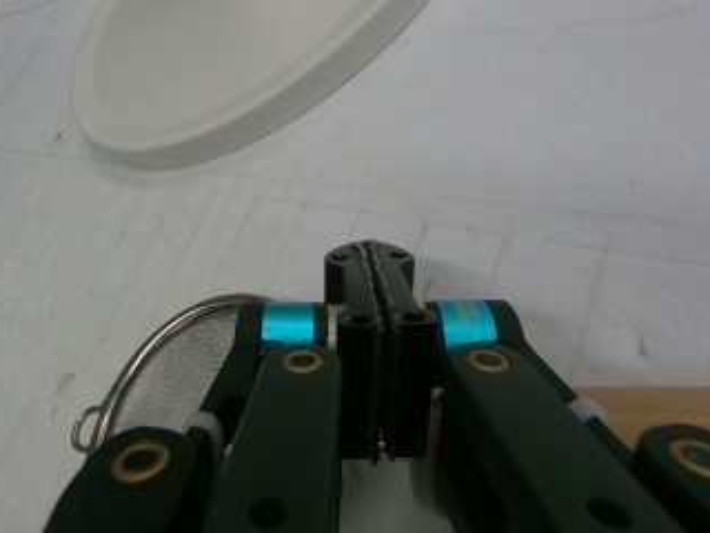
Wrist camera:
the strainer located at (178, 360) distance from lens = 12.8cm
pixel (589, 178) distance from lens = 10.6cm
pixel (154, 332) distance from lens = 14.4cm
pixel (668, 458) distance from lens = 5.5cm
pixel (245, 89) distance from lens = 15.6cm
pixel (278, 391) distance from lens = 6.1cm
